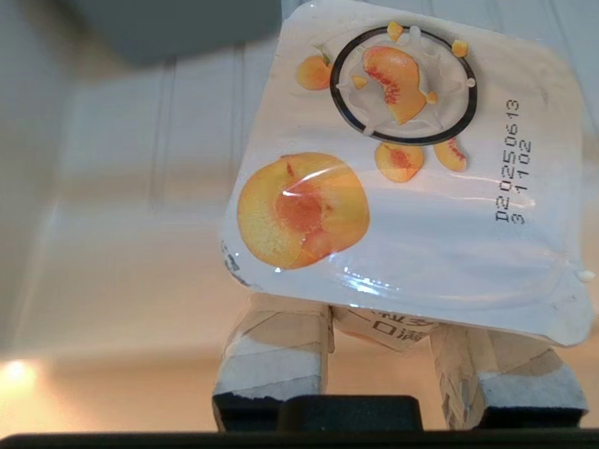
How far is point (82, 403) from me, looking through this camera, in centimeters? 19.5 cm.
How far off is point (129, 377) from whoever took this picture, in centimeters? 19.4 cm.
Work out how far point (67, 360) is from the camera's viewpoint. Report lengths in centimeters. 19.8 cm.
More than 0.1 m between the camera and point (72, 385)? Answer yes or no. Yes.
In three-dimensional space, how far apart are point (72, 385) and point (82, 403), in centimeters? 1.0 cm.
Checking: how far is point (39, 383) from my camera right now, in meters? 0.200 m.
